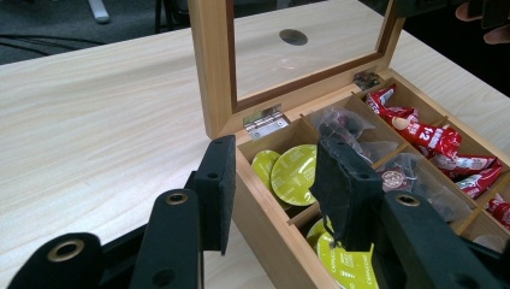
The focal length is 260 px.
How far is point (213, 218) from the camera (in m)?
0.077
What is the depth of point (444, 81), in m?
0.432
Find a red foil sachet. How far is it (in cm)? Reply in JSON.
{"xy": [476, 183], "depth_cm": 22.4}
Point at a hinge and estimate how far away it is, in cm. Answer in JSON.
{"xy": [268, 121], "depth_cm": 21.8}
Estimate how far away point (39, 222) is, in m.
0.213
